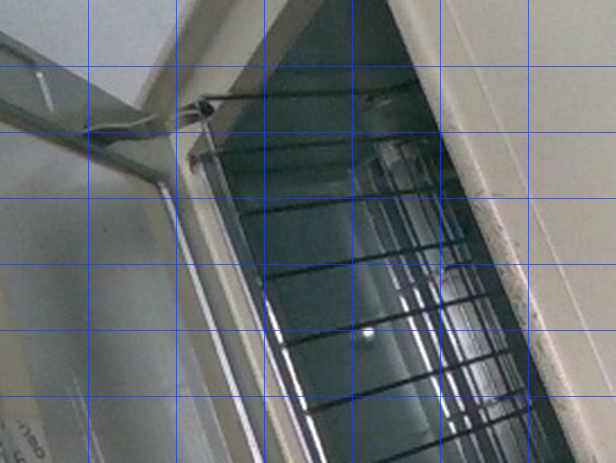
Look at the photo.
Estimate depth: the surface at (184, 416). 36.3 cm
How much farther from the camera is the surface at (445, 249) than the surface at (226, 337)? 7.1 cm
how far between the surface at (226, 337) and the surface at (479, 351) 12.2 cm
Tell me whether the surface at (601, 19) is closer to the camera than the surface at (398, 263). yes
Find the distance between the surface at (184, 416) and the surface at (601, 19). 21.7 cm
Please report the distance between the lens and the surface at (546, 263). 20.7 cm
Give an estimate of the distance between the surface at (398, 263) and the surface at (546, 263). 20.1 cm
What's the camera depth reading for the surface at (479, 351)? 40.0 cm
